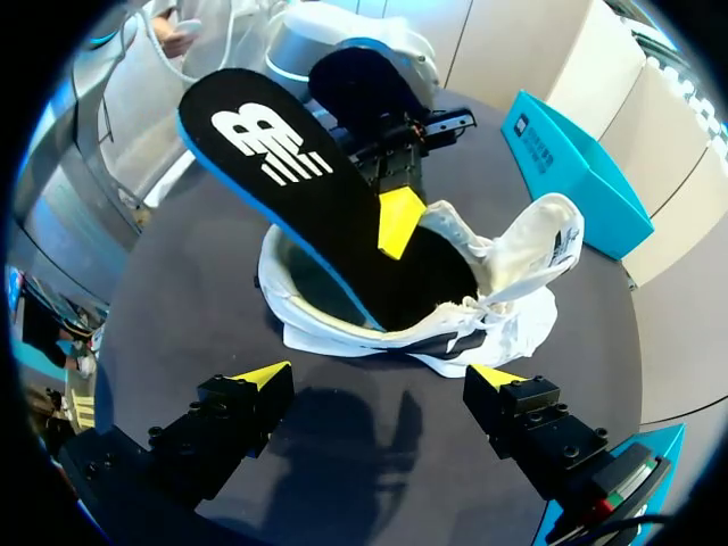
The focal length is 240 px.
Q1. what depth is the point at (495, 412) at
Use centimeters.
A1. ~7.2 cm.

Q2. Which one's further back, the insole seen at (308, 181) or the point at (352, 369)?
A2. The point at (352, 369).

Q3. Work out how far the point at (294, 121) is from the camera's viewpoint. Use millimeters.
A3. ~89 mm.

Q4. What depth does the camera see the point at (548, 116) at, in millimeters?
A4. ~412 mm.

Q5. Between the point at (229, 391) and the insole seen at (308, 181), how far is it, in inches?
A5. ~3.5 in.

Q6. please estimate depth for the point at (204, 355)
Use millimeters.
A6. ~188 mm.

